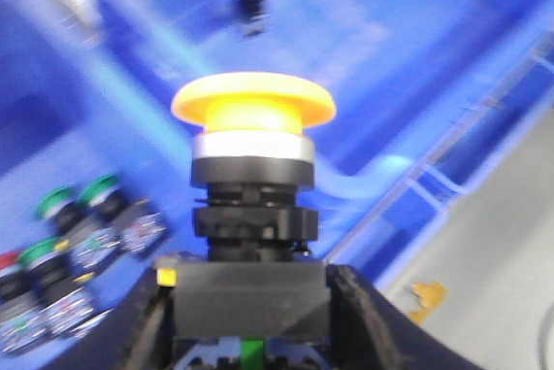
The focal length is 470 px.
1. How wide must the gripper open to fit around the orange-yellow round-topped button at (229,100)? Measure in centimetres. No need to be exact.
Around 1cm
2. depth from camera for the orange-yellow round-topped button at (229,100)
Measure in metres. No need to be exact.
Around 0.09m
